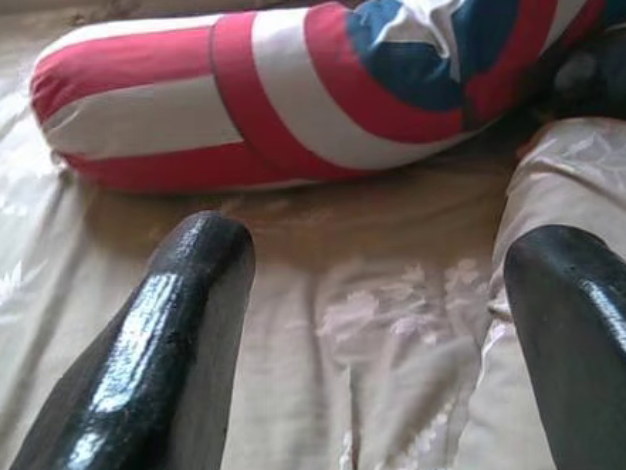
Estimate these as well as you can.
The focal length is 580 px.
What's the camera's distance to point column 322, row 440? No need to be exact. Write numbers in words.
Four hundred sixty-seven millimetres
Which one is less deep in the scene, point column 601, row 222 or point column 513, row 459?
Point column 513, row 459
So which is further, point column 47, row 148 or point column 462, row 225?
Point column 47, row 148
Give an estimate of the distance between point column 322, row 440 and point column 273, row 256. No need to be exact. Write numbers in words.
Two hundred twenty-six millimetres
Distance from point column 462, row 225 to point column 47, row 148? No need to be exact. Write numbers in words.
Five hundred eighty-seven millimetres
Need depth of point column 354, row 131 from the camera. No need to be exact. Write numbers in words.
Six hundred eleven millimetres
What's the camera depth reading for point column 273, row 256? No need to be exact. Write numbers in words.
Six hundred thirty-three millimetres
